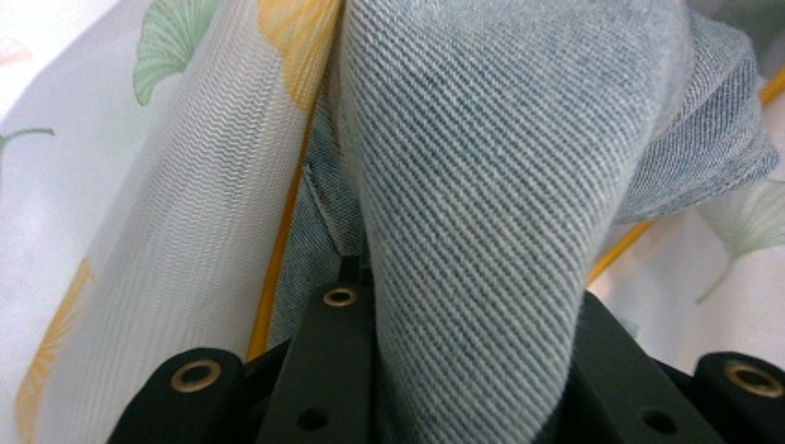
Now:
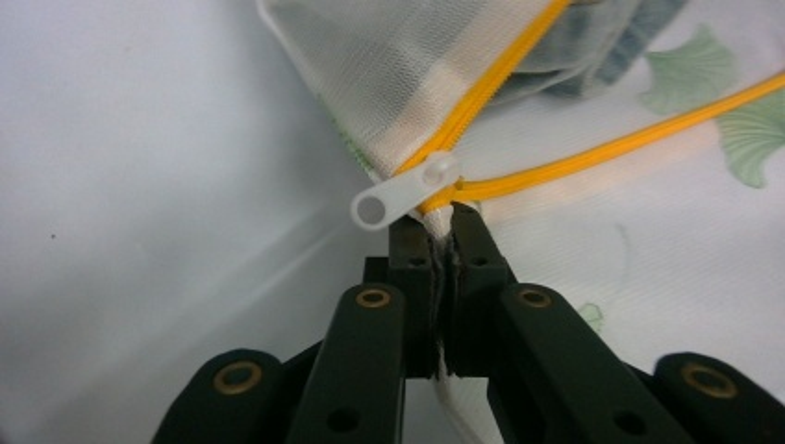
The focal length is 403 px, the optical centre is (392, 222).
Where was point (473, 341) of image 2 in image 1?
moved
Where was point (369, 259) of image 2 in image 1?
on the gripper
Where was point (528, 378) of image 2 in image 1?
on the gripper
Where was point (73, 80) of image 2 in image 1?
out of view
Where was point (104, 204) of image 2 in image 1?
out of view
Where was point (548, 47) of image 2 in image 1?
hidden
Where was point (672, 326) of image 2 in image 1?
out of view
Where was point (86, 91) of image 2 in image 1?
out of view
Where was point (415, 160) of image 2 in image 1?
out of view
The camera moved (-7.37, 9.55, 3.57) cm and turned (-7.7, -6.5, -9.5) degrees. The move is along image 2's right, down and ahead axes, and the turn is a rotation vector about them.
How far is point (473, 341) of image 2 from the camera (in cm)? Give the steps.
In image 1: it moved, so can't triangulate
Estimated depth ≈ 8.1 cm
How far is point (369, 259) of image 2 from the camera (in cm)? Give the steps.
In image 1: it moves with the camera, so can't triangulate
Estimated depth ≈ 9.1 cm
